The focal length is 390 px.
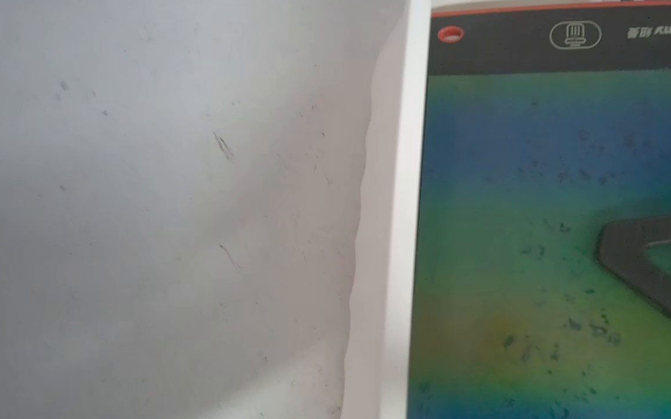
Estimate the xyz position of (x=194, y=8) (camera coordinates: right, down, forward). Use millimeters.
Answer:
(-50, -71, 173)

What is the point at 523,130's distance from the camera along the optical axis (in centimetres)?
14.2

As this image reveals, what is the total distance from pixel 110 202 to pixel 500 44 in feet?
0.494

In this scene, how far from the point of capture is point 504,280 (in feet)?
0.421

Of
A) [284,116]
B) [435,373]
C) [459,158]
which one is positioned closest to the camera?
[435,373]

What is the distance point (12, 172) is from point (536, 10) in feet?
0.609

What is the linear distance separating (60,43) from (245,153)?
0.197 feet

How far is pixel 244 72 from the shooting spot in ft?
0.573

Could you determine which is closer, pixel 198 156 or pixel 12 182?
pixel 12 182

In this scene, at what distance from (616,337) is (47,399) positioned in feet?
0.568

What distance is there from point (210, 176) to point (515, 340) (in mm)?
123

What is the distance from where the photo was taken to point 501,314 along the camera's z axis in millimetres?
125

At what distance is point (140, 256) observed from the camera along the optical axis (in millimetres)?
146

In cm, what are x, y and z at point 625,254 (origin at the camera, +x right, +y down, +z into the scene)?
(9.5, 1.3, 11.1)

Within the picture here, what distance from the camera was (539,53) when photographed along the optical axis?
5.81 inches

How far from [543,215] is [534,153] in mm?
23

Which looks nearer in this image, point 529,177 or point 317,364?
point 529,177

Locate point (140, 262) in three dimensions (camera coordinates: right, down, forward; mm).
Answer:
(-61, 17, 146)

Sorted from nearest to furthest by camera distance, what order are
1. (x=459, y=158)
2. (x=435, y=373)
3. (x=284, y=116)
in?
(x=435, y=373), (x=459, y=158), (x=284, y=116)

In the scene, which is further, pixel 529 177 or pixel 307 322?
pixel 307 322

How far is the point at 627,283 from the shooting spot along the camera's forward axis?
0.365ft

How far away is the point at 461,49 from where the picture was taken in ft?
0.519

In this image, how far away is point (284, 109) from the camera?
0.178m
